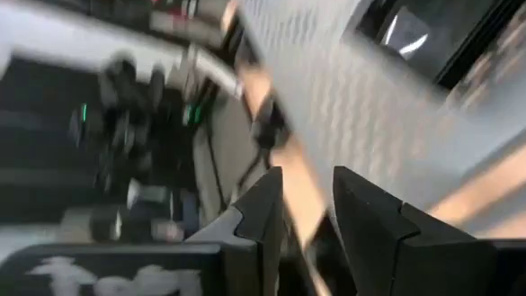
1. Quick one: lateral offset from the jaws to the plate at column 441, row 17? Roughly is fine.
6 cm right
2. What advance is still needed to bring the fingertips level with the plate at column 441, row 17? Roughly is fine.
4 cm
